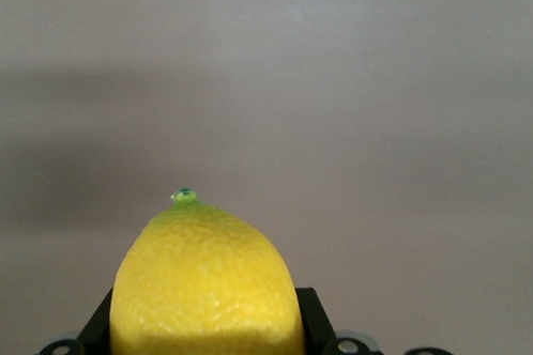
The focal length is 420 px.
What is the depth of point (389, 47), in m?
0.375
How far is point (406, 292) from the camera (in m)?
0.444
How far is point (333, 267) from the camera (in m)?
0.427
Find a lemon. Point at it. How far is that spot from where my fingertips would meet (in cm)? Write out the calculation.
Where the fingertips would meet: at (214, 302), depth: about 16.4 cm
Lemon: at (207, 326), depth: about 11.0 cm
Ahead = object depth - fingertip depth = 11.0 - 16.4 = -5.4 cm
Right of the fingertips: about 0.2 cm
Down from the fingertips: about -1.3 cm
Distance = sqrt(ahead^2 + right^2 + down^2) = sqrt((-5.4)^2 + 0.2^2 + (-1.3)^2) = 5.6 cm
